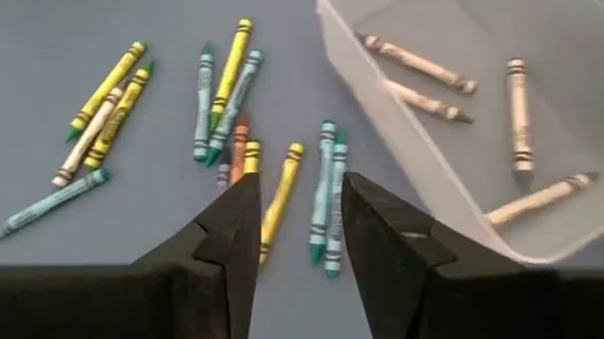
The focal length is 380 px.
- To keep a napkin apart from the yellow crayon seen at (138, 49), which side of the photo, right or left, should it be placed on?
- Right
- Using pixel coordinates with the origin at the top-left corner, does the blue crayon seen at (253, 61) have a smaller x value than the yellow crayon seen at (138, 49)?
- No
